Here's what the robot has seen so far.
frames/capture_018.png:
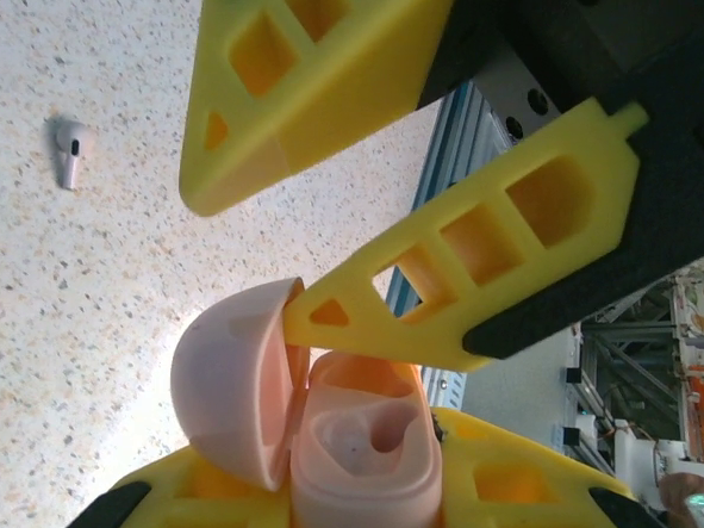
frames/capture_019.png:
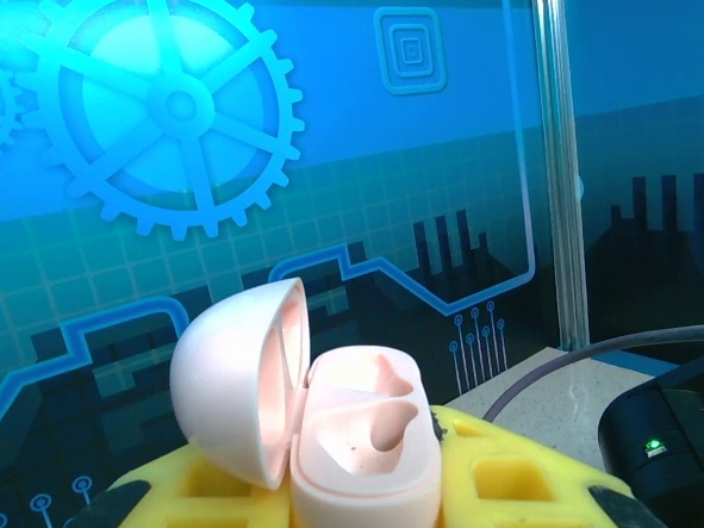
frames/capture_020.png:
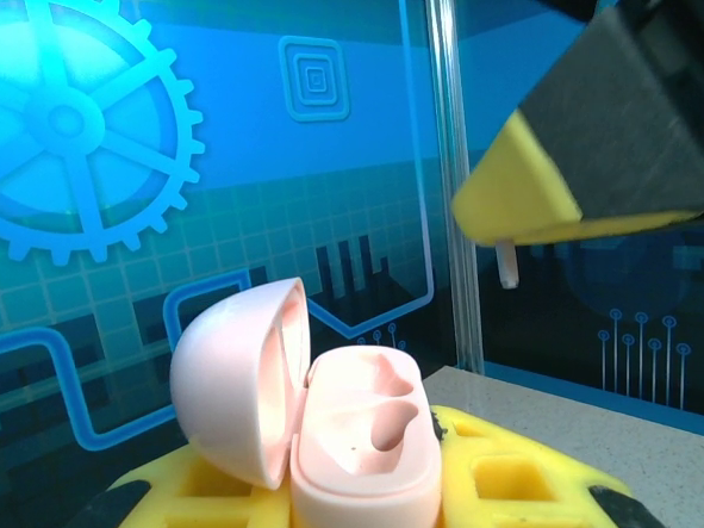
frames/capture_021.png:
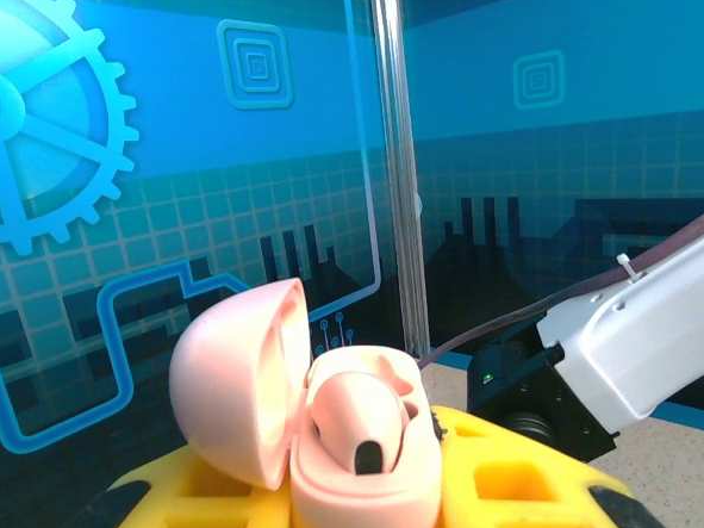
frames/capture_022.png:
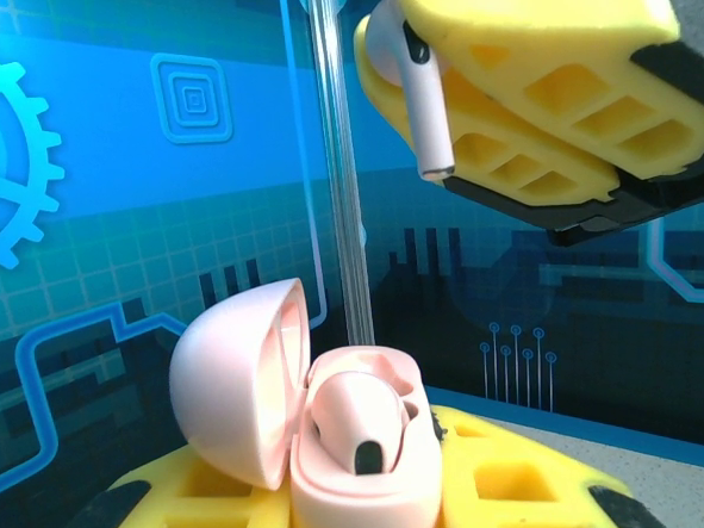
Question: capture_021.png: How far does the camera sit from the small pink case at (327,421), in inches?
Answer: Approximately 2.6 inches.

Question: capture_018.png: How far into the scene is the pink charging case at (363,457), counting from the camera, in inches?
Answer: Estimated at 2.5 inches.

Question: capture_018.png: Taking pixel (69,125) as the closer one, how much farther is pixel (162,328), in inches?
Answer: Roughly 1.4 inches.

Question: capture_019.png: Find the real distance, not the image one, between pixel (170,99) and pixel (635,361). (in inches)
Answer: I'd say 31.9 inches.

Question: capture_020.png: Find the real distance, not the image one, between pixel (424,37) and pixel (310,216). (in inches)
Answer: About 15.6 inches, straight-line.

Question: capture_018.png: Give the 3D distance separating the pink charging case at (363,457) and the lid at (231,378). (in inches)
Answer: My estimate is 0.9 inches.

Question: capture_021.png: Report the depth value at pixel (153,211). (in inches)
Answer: 22.3 inches or so.

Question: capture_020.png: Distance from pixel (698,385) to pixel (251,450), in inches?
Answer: About 31.3 inches, straight-line.

